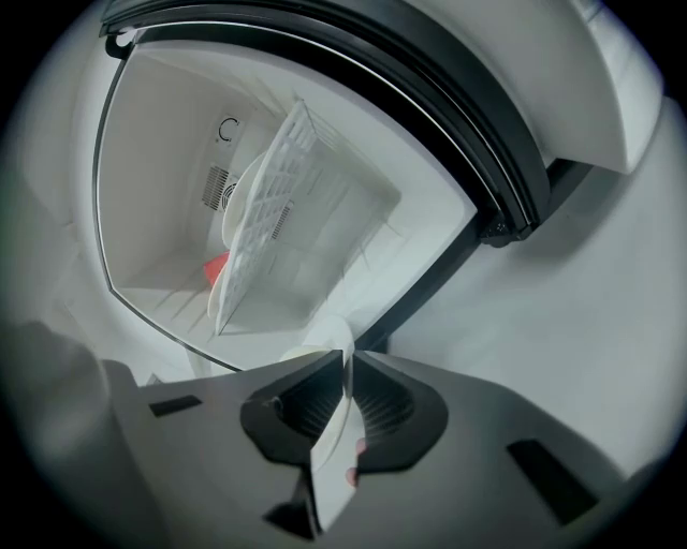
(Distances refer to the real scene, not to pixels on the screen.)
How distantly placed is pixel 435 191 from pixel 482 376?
17.1 centimetres

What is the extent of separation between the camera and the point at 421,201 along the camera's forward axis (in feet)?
0.58

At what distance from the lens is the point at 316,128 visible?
15.1 cm

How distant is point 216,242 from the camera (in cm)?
31.6

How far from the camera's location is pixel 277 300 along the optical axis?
0.38 metres

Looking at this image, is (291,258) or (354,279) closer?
(354,279)

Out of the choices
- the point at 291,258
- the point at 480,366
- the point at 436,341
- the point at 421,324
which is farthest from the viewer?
the point at 291,258

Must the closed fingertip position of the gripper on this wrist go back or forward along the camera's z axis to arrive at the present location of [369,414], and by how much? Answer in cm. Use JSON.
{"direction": "back", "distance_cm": 2.2}

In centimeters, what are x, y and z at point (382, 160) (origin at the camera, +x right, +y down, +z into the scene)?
(3.6, -11.8, 14.8)

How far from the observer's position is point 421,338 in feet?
0.57

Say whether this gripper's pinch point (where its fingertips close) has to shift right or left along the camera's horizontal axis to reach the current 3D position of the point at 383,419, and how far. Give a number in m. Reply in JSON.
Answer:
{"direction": "right", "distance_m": 0.027}

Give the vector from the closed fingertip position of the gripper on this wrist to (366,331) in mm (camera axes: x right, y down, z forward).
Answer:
(28, 17, 81)

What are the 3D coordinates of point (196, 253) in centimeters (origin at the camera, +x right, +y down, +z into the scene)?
(-37.4, -4.9, 31.4)

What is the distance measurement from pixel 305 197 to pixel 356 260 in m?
0.16

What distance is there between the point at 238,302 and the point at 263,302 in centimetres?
6.0

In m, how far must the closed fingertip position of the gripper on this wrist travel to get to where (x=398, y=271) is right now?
0.10

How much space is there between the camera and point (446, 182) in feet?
0.35

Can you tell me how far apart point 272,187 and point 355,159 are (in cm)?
12.5

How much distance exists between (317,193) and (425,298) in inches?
10.25

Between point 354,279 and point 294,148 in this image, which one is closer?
point 294,148

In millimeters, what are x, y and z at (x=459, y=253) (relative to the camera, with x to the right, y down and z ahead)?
(107, -19, 139)

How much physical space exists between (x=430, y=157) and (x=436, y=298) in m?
0.15

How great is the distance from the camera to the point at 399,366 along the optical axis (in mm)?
79

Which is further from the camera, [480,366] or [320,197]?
[320,197]

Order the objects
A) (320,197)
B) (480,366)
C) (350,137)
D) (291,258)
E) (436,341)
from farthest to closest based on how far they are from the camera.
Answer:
(291,258), (320,197), (436,341), (350,137), (480,366)

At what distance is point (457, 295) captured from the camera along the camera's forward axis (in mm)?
156

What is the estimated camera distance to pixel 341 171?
0.27 m
